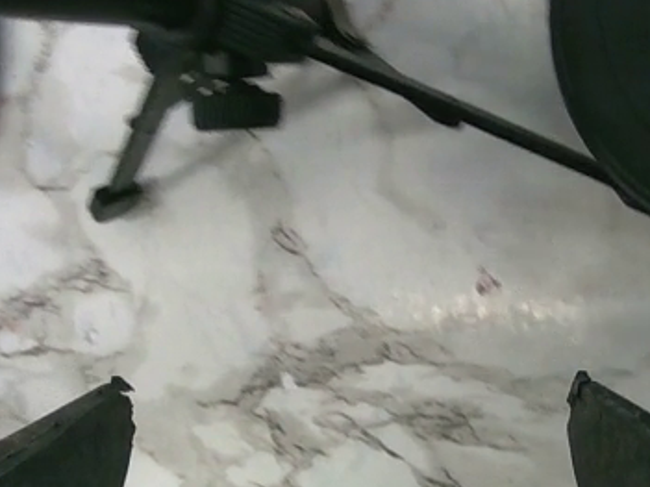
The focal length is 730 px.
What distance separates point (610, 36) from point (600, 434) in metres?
0.087

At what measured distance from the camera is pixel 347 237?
0.762 ft

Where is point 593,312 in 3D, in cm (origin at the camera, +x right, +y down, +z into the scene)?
(7.5, 1.9, 19.7)

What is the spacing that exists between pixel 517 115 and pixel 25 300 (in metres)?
0.224

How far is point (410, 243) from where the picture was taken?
0.727 ft

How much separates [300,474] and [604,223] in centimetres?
14.2

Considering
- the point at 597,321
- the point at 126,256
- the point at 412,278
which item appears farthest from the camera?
the point at 126,256

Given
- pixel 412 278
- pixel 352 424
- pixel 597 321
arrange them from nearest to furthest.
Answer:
pixel 597 321, pixel 412 278, pixel 352 424

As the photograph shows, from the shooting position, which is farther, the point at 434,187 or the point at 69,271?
the point at 69,271

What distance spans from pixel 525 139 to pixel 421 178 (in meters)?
0.035

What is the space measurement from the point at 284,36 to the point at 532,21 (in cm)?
6.9

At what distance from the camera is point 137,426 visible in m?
0.299

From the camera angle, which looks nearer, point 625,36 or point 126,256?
point 625,36

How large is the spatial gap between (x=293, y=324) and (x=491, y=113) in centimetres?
9.8

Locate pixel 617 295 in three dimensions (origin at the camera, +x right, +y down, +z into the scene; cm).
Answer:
(8.0, 1.4, 19.3)

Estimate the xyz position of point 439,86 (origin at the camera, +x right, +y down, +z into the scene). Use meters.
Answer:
(0.033, -0.044, 0.208)

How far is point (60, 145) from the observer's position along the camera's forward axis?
0.287m

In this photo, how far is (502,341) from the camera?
0.212 meters

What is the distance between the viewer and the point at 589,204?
0.193 m

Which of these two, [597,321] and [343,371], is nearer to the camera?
[597,321]

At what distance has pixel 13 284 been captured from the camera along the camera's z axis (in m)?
0.319

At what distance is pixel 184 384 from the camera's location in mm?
281

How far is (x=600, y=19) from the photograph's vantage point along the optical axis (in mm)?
159
